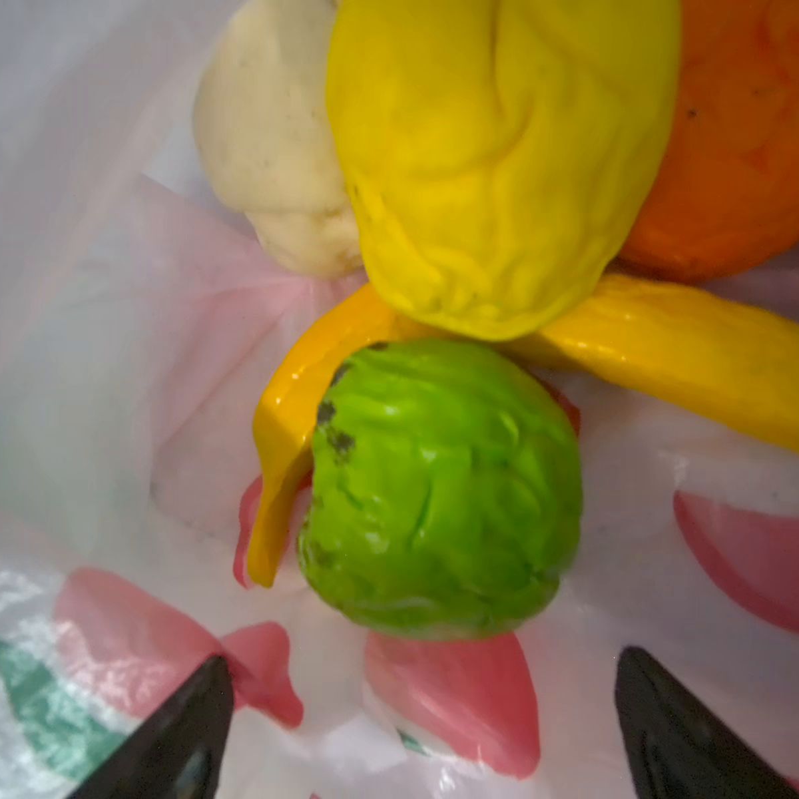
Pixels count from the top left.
Straight-line range from the fingertips to the lumpy round yellow plastic fruit at (503,106): 10 cm.
The gripper, to aim squarely at the green fruit at (440,534), must move in the image up.
The green fruit at (440,534) has a depth from the camera of 9 cm.
